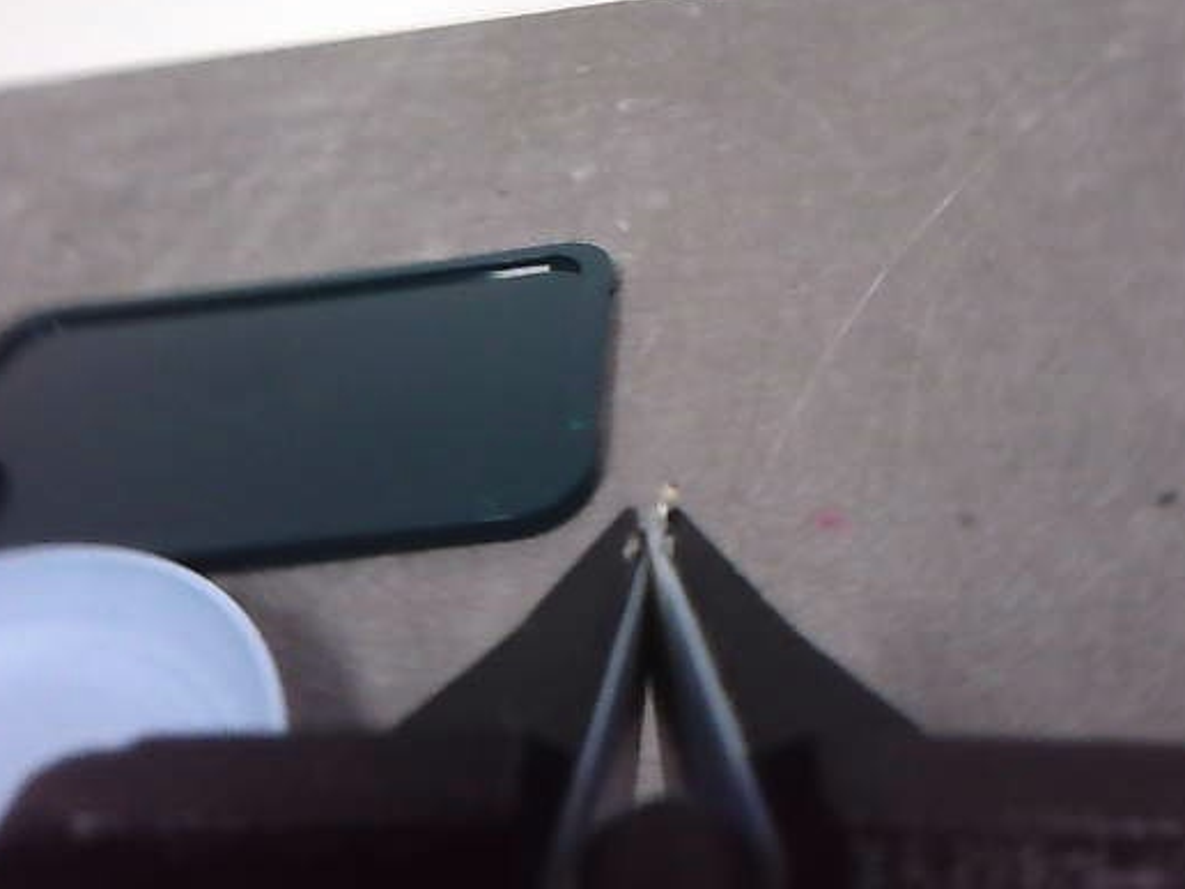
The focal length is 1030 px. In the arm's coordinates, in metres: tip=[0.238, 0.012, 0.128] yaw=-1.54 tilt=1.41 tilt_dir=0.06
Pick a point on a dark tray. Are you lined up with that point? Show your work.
Dark tray: pixel (288, 407)
Going straight down, the gripper lands: below the image
Error right in the image ≈ -0.142 m
Error up in the image ≈ 0.207 m
Image right, in the arm's axes = (cos(yaw), sin(yaw)) = (cos(-1.54), sin(-1.54)) = (0.031, -1.000)
Image up, in the arm's axes = (-sin(yaw), cos(yaw)) = (1.000, 0.031)
Move = error right · image right + error up · image up = -0.142 · (0.031, -1.000) + 0.207 · (1.000, 0.031) = (0.203, 0.148) m
New position = tip + move = (0.238, 0.012) + (0.203, 0.148) = (0.441, 0.160) m
Distance to move = √(0.203² + 0.148²) = 0.251 m
Lined up (within 0.02 m)? 0.251 ≥ 0.02, so no
